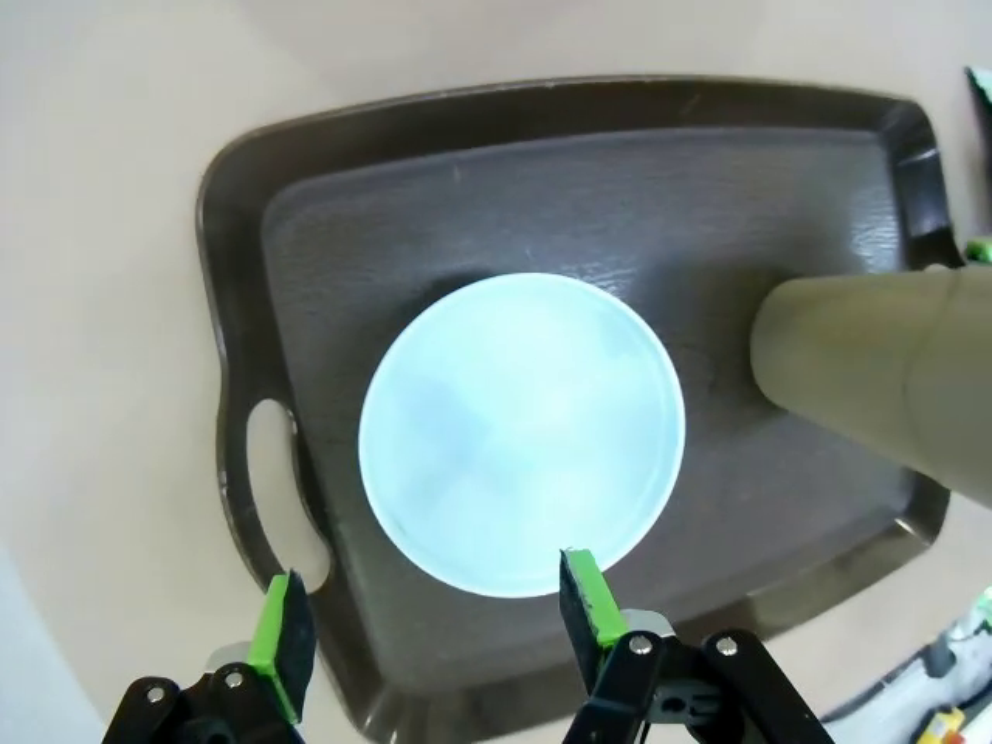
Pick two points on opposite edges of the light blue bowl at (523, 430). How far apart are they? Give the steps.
Actual span ≈ 11.4 cm
Edges: (369, 503), (672, 365)
Span in the image = √((672 − 369)² + (503 − 365)²) = 333 px
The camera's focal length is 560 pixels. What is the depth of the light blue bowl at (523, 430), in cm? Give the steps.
Distance from the camera = focal length × actual span / span in the image = 560 × 11.4 / 333 = 19.2 cm
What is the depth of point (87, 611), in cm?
22.7
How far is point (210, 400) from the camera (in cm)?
22.2
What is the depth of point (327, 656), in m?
0.226
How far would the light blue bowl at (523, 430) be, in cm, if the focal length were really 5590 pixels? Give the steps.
Distance from the camera = focal length × actual span / span in the image = 5590 × 11.4 / 333 = 191.4 cm
